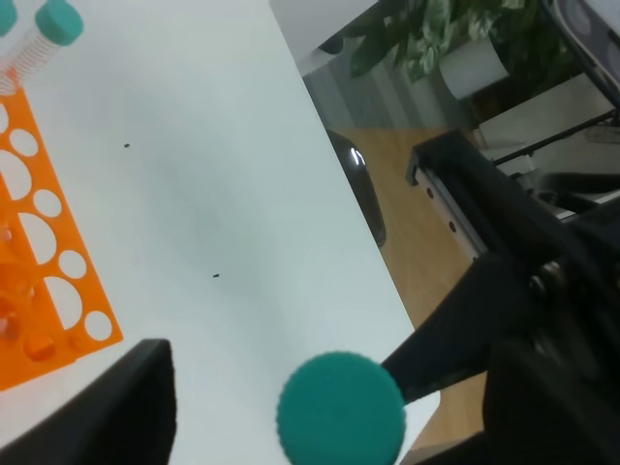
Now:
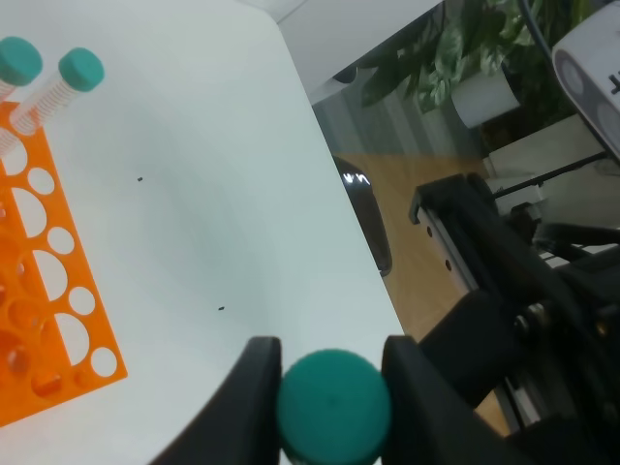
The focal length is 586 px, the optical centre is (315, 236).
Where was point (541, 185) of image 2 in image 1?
[531, 155]
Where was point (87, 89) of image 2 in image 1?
[67, 43]
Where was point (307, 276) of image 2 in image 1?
[302, 243]
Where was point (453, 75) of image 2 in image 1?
[442, 41]
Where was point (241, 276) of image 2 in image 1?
[235, 243]
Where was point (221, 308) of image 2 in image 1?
[215, 276]
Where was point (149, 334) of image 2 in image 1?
[144, 302]
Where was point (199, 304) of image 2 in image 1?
[193, 271]
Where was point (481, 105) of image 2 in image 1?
[470, 75]
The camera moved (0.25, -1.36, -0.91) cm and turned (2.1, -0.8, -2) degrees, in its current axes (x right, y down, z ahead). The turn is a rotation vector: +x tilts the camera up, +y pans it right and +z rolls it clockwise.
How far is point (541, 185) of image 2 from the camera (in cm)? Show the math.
Match in image 1: (531, 155)
Lens distortion: small
Without the rotation = (531, 155) rotated by (-2.1, 0.8, 2) degrees = (542, 184)
Disparity in x = 542 - 541 = 1 px, too small to triangulate
Depth by eye: about 450.6 cm
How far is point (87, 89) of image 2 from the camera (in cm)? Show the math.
Match in image 1: (67, 43)
Lens distortion: small
Without the rotation = (67, 43) rotated by (-2.1, 0.8, 2) degrees = (86, 59)
Disparity in y = 59 - 89 = -30 px
Pixels from centre = 59 - 236 = -177 px
Depth = (focal length * move down - pixels from centre * move ahead) / disparity = (586 * (-1.36) - (-177) * (-0.91)) / (-30) = (-796.96 - 161.07) / (-30) = -958.03 / (-30) = 31.9 cm
